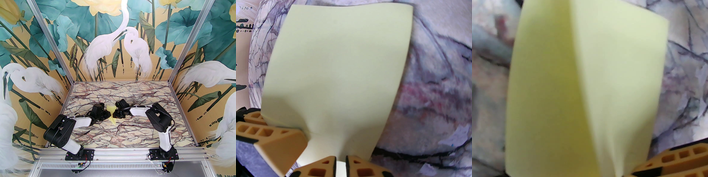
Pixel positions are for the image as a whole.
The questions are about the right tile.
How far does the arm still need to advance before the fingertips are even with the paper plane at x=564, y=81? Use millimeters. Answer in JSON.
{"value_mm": 21}
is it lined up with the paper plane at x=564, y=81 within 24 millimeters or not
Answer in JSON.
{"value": false}
